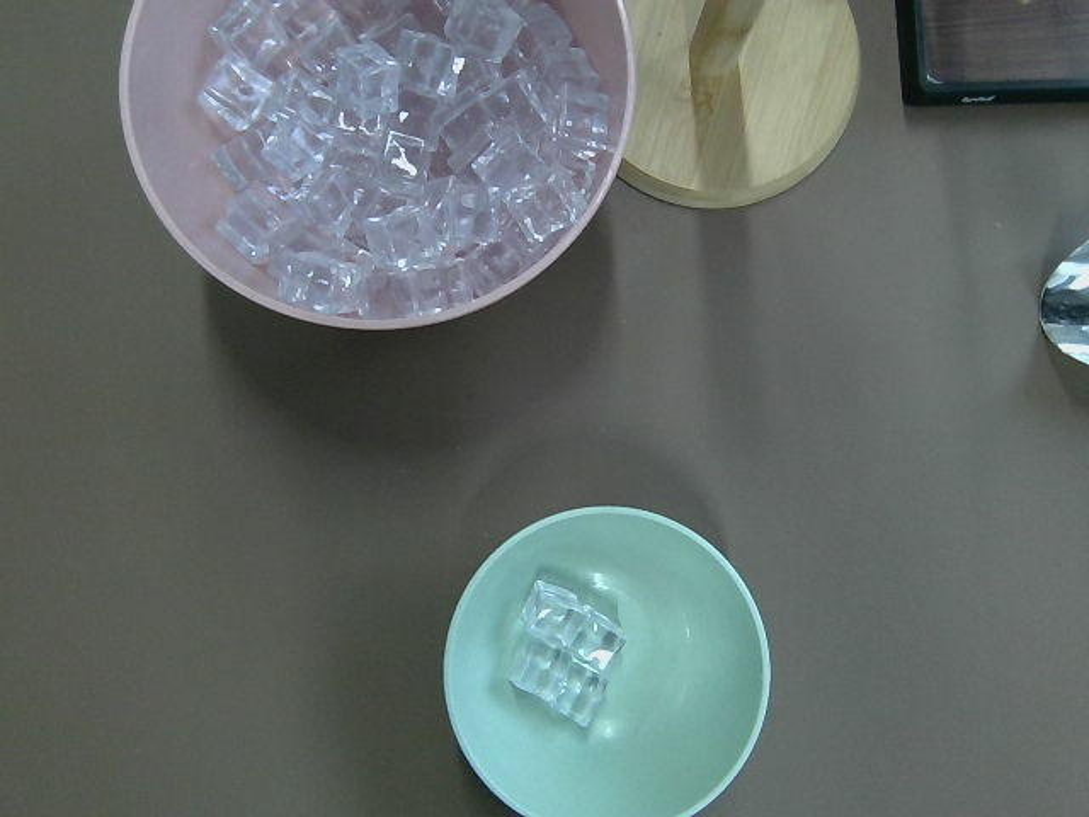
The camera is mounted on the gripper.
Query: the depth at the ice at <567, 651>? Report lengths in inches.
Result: 14.7 inches
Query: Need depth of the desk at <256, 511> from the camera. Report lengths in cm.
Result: 38.7 centimetres
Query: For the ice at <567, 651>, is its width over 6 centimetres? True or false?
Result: false
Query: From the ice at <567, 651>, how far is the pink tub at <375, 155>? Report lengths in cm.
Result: 24.5 centimetres
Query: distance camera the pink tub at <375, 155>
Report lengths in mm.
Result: 353 millimetres
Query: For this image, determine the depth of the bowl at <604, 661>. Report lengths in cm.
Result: 37.3 centimetres
